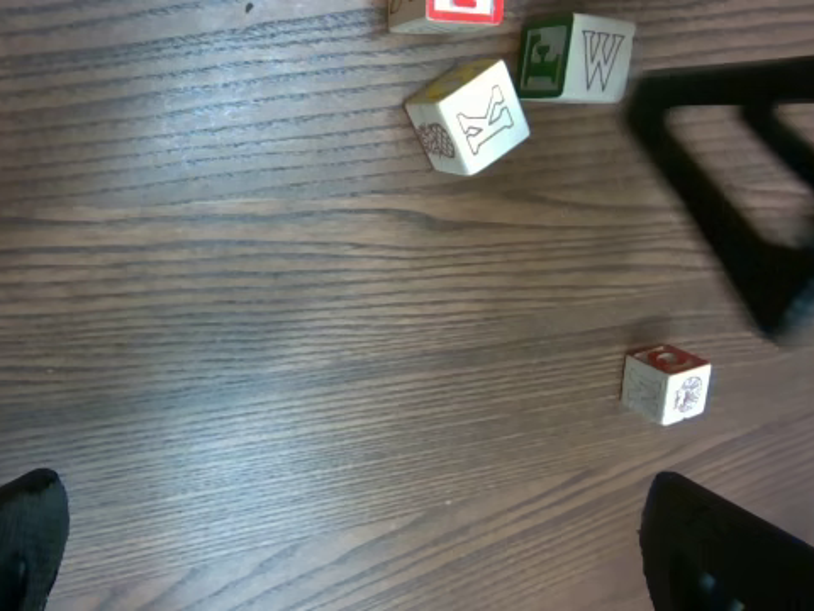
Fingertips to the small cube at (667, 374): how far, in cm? 24.8 cm in a straight line.
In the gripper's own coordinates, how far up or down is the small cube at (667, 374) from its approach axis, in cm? Move the gripper 8.2 cm down.
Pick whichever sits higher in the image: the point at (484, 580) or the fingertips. In the image, the fingertips appear higher than the point at (484, 580).
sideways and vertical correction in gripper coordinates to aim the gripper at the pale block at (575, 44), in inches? It's 3.3 in right and 2.8 in up.
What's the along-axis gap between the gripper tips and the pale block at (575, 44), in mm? Still 152 mm.
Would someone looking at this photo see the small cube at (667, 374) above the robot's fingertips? Yes.
